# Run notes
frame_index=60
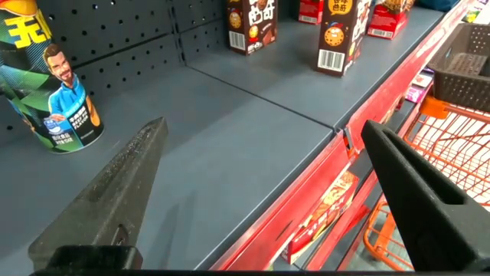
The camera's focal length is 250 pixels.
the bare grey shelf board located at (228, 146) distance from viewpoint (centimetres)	28.4
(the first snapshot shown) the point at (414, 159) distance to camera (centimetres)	9.5
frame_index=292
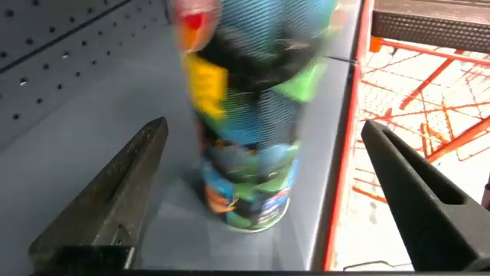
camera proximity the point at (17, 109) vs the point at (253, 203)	point at (253, 203)
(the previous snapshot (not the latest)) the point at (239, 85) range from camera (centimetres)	38.5
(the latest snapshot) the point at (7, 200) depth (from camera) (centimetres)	19.9
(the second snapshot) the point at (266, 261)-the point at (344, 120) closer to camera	point at (266, 261)
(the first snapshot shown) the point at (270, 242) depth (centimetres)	22.4
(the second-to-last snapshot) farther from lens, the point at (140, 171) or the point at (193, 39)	point at (193, 39)
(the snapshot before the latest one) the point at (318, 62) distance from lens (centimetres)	39.3
